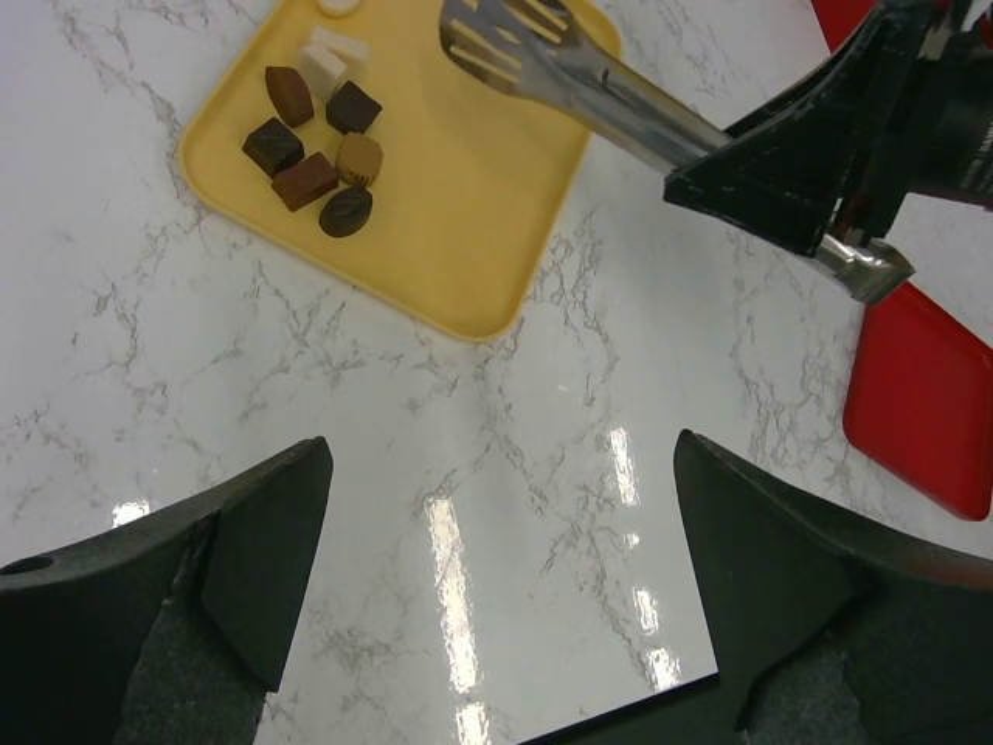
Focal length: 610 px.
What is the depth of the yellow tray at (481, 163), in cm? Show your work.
Physical span: about 22.2 cm
Edges: (240, 59), (552, 225)
Apparent span = sqrt((552 - 240)^2 + (225 - 59)^2) = 353 px
Distance from the camera = focal length * physical span / apparent span = 610 * 22.2 / 353 = 38.4 cm
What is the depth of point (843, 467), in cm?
50.7
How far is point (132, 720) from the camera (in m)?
0.076
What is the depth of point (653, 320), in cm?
45.7
